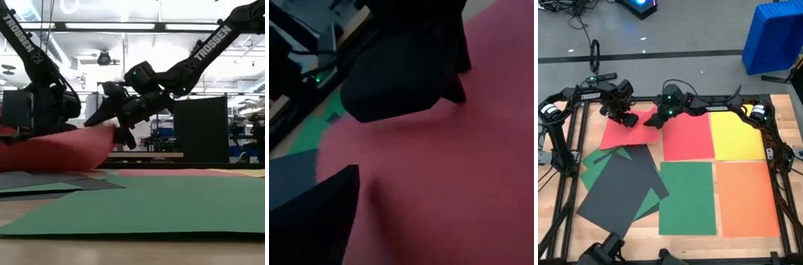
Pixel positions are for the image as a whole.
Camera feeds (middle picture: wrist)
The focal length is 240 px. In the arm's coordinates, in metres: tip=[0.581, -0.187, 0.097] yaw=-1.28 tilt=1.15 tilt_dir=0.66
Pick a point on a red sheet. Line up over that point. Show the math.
Red sheet: pixel (513, 147)
Where the gripper would land: (486, 219)
Offset right in the picture ≈ 0.032 m
Offset up in the picture ≈ 0.045 m
Picture right, in the arm's axes = (cos(yaw), sin(yaw)) = (cos(-1.28), sin(-1.28)) = (0.287, -0.958)
Picture up, in the arm's axes = (-sin(yaw), cos(yaw)) = (0.958, 0.287)
Move = offset right × picture right + offset up × picture up = 0.032 × (0.287, -0.958) + 0.045 × (0.958, 0.287) = (0.052, -0.018) m
Goal = tip + move = (0.581, -0.187) + (0.052, -0.018) = (0.633, -0.205) m
Distance to move = √(0.052² + (-0.018)²) = 0.055 m
Lined up before moving (within 0.02 m)? 0.055 ≥ 0.02, so no
